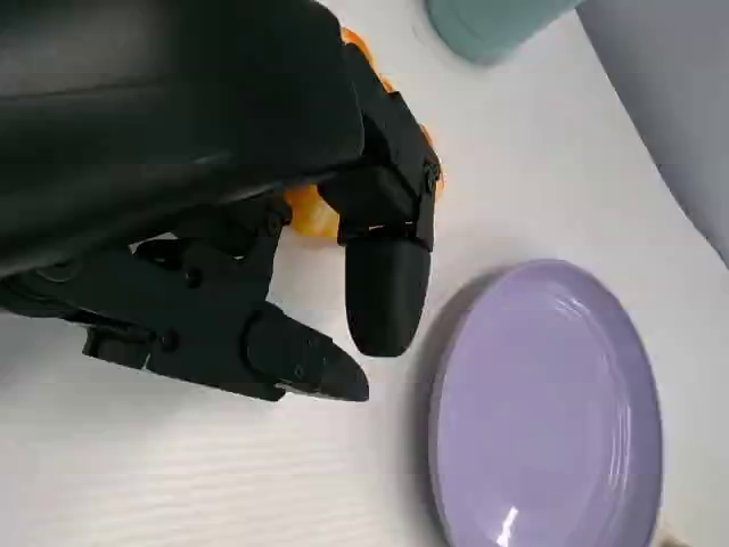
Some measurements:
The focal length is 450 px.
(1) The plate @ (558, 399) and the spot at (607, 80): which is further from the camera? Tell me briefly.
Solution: It would be the spot at (607, 80).
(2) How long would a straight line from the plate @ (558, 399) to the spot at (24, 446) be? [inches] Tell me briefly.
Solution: Roughly 10.7 inches in a straight line.
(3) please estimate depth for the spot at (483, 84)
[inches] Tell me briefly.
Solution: Close to 11.6 inches.
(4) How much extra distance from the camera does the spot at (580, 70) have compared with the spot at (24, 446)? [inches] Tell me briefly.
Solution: Looks like 8.5 inches.
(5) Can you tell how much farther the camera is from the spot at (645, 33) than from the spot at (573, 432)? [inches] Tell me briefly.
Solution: Around 3.5 inches, I think.
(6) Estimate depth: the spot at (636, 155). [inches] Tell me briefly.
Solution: Looks like 15.5 inches.
